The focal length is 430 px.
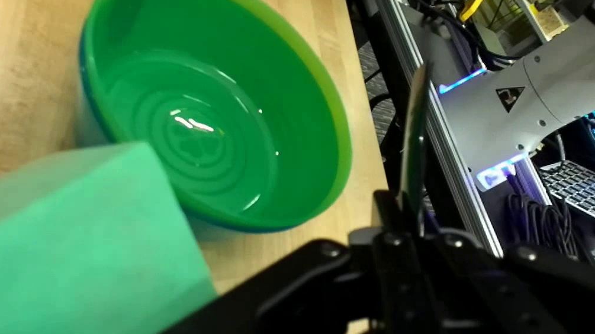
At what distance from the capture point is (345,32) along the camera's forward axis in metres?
0.390

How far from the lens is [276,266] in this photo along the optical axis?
111 millimetres

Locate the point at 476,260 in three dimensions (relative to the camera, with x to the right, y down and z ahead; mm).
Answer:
(47, 25, 113)

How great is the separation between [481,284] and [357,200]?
0.196 metres

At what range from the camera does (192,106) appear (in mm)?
222

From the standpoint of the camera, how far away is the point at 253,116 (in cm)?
23.8

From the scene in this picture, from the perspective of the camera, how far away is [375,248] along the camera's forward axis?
0.121 metres

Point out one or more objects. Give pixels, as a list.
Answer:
- green block (60, 268)

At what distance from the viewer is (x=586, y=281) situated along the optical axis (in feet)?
0.338

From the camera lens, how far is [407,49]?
26.43 inches

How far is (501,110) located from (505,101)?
0.51 inches

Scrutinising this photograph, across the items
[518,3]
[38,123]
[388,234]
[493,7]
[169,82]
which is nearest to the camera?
[388,234]

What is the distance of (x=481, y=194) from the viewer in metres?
0.653

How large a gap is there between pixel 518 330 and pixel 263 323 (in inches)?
2.01

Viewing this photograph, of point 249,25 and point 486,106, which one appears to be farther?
point 486,106

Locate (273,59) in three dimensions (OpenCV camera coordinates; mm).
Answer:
(-12, -56, 228)

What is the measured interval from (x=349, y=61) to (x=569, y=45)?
0.349 meters

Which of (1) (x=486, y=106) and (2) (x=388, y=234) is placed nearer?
(2) (x=388, y=234)
